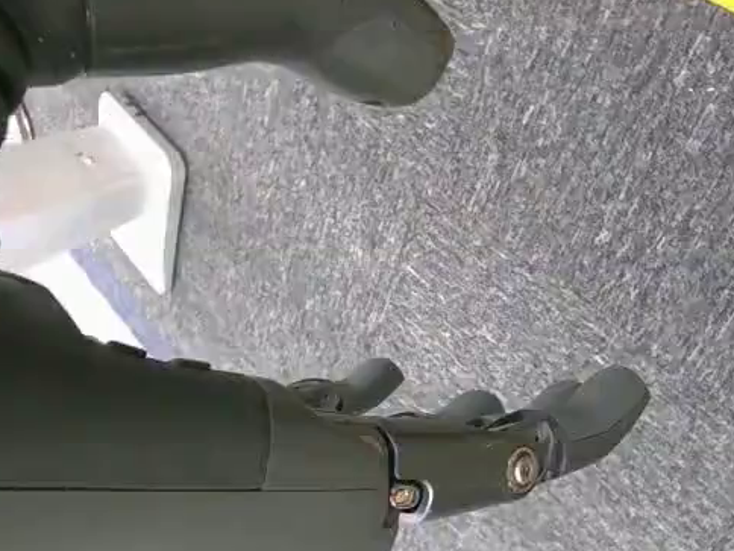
<question>Next: pixel (592, 88) or pixel (210, 135), which is closer to the camera?
1: pixel (592, 88)
2: pixel (210, 135)</question>
<answer>1</answer>
<question>Please estimate how far pixel (334, 327) lies from pixel (249, 231).
1: 23.6cm
2: 35.6cm
3: 53.7cm</question>
<answer>1</answer>
<question>What is the distance between pixel (375, 119) and pixel (634, 269), measured point to point?
1: 9.2cm
2: 40.0cm
3: 4.4cm
4: 19.1cm</question>
<answer>2</answer>
<question>Depth to pixel (375, 119), please.
1: 38.6cm
2: 58.1cm
3: 87.5cm</question>
<answer>3</answer>
<question>Estimate the distance from the camera to pixel (634, 269).
1: 290.3cm
2: 30.5cm
3: 137.0cm
4: 64.6cm</question>
<answer>4</answer>
<question>Which of pixel (715, 406) or pixel (334, 327) is the shorter distance from the camera?
1: pixel (334, 327)
2: pixel (715, 406)</question>
<answer>2</answer>
